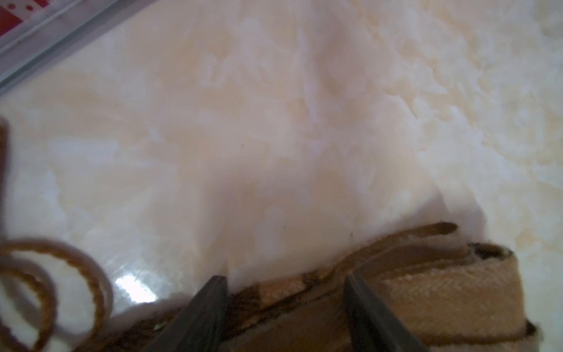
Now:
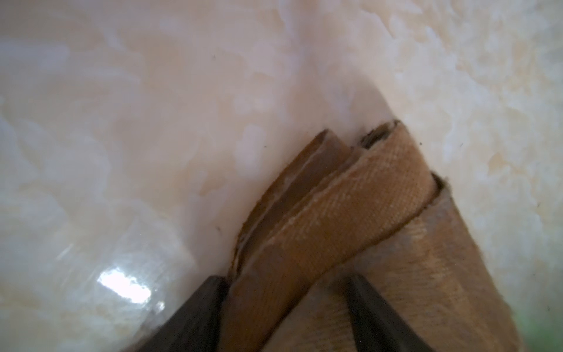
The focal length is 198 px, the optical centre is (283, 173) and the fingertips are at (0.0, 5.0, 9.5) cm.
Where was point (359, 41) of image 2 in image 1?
[382, 123]
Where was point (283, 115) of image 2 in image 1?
[304, 197]
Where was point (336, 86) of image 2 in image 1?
[357, 167]
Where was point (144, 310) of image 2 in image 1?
out of view
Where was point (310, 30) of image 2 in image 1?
[335, 116]
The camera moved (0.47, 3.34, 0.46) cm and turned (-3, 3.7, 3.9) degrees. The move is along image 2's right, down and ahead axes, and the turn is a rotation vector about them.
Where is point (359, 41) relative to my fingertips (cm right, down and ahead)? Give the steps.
Match in image 1: (382, 123)
Lens distortion: small
With the camera's turn undone = (382, 123) rotated by (3, -3.7, -3.9) degrees = (364, 107)
Shift in y = 107 - 41 = 66 px
Pixels from centre = 107 - 173 = -66 px
Depth = (focal length × move down - pixels from centre × move ahead) / shift = (198 × 3.34 - (-66) × 0.46) / 66 = (661.32 - (-30.36)) / 66 = 691.68 / 66 = 10.5 cm
Right of the camera ≈ 4.1 cm
Down from the camera ≈ -6.6 cm
From the fingertips = (right, down, depth) - fingertips = (4.1, -6.6, 10.5) - (0.0, 5.0, 9.5) = (4.1, -11.6, 1.0) cm
Between the fingers? no
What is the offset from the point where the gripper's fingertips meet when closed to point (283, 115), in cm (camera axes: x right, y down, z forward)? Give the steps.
Match in image 1: (304, 197)
Lens distortion: small
With the camera's turn undone = (304, 197) rotated by (3, -3.7, -3.9) degrees = (292, 185)
Shift in y = 185 - 115 = 70 px
Pixels from centre = 185 - 173 = 12 px
Depth = (focal length × move down - pixels from centre × move ahead) / shift = (198 × 3.34 - 12 × 0.46) / 70 = (661.32 - 5.52) / 70 = 655.8 / 70 = 9.4 cm
Right of the camera = (x - centre x) × depth / focal length = (283 - 283) × 9.4 / 198 = 0.0 cm
Down from the camera = (y - centre y) × depth / focal length = (115 - 173) × 9.4 / 198 = -2.8 cm
From the fingertips = (right, down, depth) - fingertips = (0.0, -2.8, 9.4) - (0.0, 5.0, 9.5) = (0.0, -7.8, -0.1) cm
Between the fingers? no
